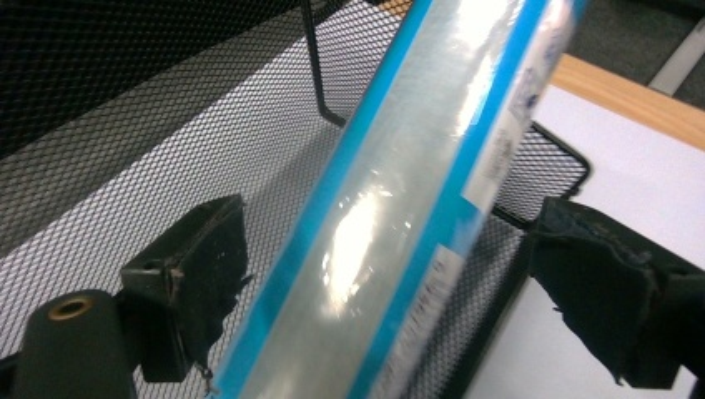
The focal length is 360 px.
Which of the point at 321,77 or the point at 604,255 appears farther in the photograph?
the point at 321,77

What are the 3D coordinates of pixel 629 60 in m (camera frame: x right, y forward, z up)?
(0.954, 1.233, 0.476)

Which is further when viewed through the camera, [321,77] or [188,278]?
[321,77]

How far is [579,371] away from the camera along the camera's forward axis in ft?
0.617

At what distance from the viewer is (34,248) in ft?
0.777

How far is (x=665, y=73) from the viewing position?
1186 mm

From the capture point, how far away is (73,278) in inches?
8.94

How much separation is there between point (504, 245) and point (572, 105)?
0.141m

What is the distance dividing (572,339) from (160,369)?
0.679ft

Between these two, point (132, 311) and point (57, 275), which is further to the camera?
point (57, 275)

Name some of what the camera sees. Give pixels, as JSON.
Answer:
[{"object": "roll", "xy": [399, 216]}]

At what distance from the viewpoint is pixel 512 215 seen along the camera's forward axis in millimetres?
217

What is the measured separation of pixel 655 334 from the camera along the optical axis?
0.212 feet

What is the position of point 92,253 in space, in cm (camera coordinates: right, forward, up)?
(-17.0, 23.5, -3.6)

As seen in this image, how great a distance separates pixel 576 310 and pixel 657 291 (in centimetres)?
1.9

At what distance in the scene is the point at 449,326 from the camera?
0.643 feet

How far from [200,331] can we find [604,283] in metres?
0.081

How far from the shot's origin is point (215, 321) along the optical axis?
77 mm
